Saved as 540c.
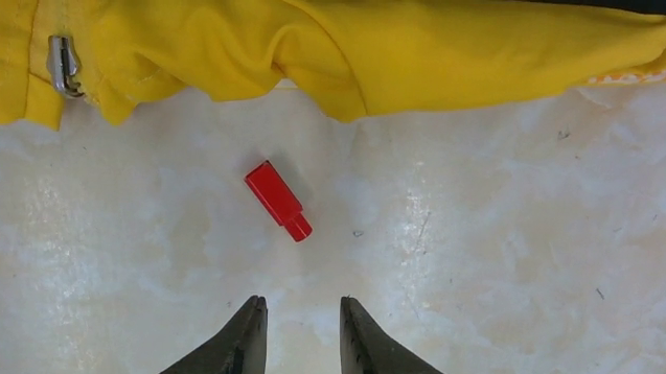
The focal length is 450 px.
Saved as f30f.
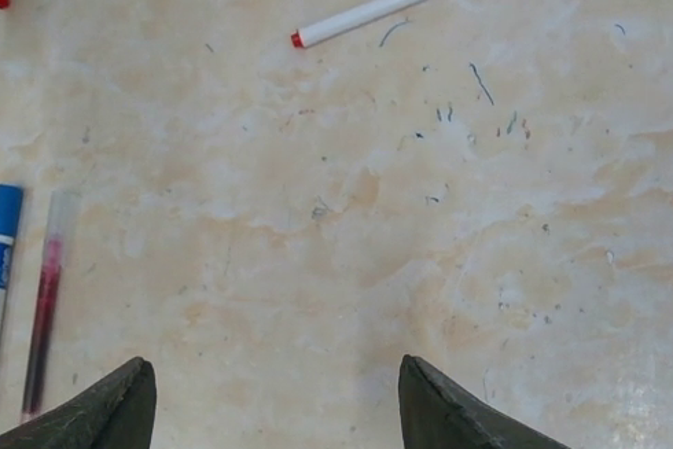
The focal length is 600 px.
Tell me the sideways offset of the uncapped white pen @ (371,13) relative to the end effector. 4.6 centimeters to the right.
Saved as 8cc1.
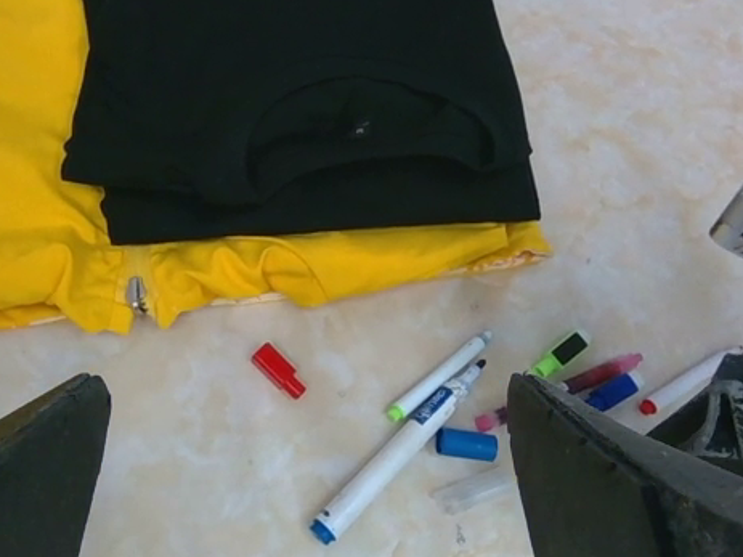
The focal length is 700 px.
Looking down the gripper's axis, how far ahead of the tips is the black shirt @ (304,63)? About 30.1 centimeters.
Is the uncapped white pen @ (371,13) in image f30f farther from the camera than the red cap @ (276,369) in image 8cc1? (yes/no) No.
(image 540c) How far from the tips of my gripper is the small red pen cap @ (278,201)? About 4.9 centimeters.
